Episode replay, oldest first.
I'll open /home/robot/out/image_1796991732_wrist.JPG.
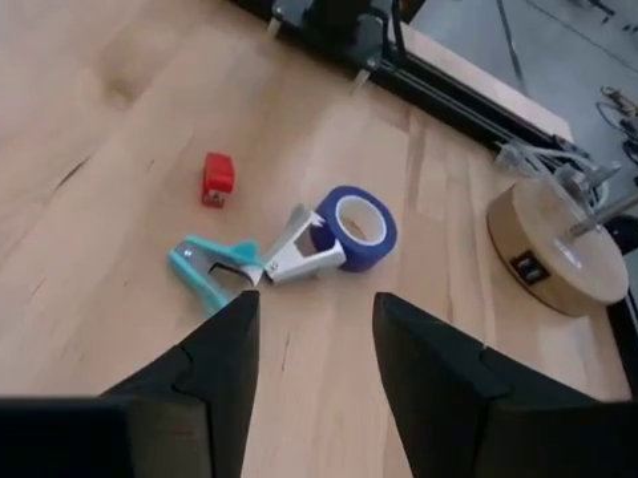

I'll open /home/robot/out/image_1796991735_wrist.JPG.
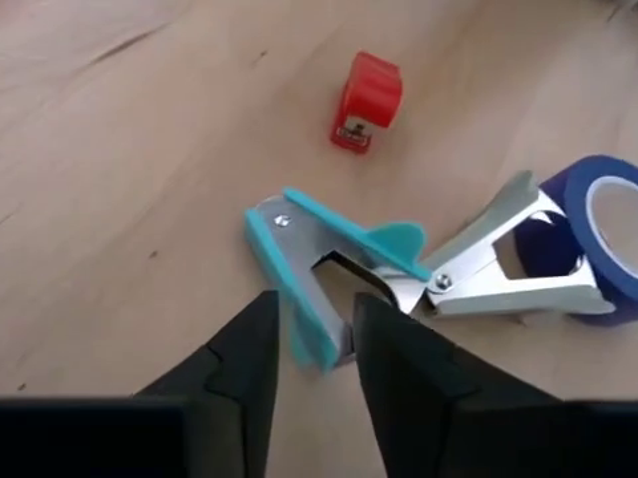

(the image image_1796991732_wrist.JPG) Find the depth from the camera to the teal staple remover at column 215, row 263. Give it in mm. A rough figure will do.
252 millimetres
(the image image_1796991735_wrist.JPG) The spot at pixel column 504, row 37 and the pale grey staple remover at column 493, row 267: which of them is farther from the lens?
The spot at pixel column 504, row 37
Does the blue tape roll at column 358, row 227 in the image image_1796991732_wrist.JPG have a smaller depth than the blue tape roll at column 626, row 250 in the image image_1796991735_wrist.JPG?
No
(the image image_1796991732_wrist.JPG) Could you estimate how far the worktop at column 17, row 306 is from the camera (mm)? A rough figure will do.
201 millimetres
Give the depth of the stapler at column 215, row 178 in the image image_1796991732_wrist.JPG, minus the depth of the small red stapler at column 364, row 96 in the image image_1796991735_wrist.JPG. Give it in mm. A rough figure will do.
127 millimetres
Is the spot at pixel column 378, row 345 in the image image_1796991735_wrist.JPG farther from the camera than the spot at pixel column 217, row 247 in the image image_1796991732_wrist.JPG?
No
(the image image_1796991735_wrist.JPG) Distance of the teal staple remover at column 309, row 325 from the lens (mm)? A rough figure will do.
114 millimetres
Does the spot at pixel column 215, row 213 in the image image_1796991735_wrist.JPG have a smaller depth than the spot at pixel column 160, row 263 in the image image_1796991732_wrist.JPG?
Yes
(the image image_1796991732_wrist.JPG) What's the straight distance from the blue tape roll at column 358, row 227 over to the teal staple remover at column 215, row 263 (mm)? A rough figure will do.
111 millimetres
